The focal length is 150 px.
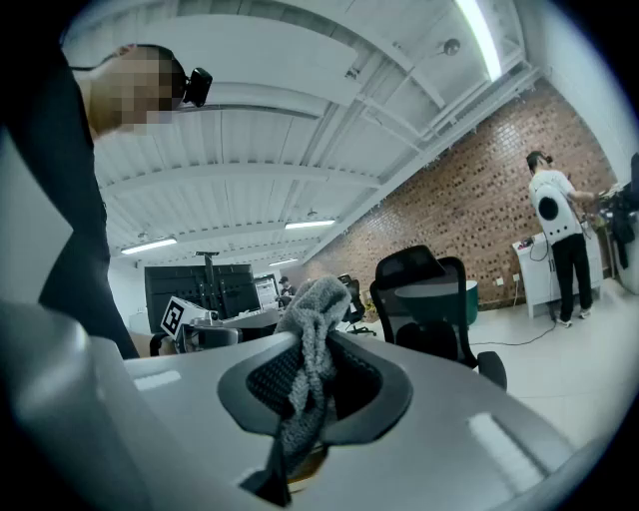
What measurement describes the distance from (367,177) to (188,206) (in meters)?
3.24

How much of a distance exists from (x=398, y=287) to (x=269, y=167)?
204.5 centimetres

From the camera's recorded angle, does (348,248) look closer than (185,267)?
No

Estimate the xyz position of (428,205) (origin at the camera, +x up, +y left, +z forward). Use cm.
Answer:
(84.8, -177.1, 209.8)

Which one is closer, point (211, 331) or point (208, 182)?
point (211, 331)

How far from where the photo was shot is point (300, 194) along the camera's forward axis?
2643 millimetres

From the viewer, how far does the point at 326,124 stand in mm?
1444

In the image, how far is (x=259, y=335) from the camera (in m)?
0.26

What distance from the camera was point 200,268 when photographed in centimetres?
127.8

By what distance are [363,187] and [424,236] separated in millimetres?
1584

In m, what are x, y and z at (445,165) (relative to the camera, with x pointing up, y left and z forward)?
(1.399, -1.907, 1.697)

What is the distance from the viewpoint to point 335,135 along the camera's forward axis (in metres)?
1.64

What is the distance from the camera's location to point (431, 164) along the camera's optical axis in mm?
1880

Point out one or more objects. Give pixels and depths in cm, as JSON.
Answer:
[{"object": "chair", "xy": [426, 298], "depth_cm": 63.0}, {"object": "grey cloth", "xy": [308, 350], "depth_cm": 8.9}]

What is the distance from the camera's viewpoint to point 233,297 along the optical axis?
1.40 m

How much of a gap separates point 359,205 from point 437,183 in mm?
1750

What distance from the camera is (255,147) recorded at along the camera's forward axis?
1488 mm

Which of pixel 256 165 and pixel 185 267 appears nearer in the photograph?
pixel 185 267
